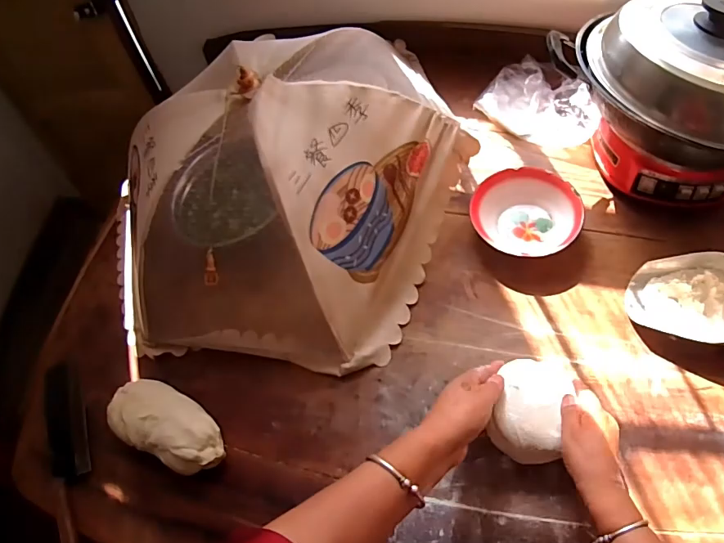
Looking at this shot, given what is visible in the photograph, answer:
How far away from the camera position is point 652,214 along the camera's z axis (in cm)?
64.3

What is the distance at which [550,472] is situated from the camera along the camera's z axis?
509mm

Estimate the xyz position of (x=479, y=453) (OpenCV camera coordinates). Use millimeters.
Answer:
(128, 209, 539)

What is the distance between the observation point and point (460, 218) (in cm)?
70.7

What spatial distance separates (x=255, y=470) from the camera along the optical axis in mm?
581

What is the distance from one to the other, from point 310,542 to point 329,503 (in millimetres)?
38

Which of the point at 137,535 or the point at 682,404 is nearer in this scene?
the point at 682,404

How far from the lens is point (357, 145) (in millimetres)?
611

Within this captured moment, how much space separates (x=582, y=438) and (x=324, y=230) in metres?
0.367

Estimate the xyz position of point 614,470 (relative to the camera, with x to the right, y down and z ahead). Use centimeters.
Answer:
(23.3, 19.1, 40.6)

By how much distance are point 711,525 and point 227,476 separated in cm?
59.3

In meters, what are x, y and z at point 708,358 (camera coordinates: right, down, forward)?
(0.436, 0.110, 0.522)

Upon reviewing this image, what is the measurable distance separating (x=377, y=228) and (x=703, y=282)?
17.35 inches

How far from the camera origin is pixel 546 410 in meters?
0.491

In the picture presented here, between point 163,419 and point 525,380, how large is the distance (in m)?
0.442

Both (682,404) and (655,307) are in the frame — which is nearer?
(682,404)

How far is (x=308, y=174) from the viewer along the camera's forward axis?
59.0cm

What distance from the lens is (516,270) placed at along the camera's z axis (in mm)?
648

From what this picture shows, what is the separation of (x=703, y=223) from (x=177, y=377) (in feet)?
2.625

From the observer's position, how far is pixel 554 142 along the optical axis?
2.416ft
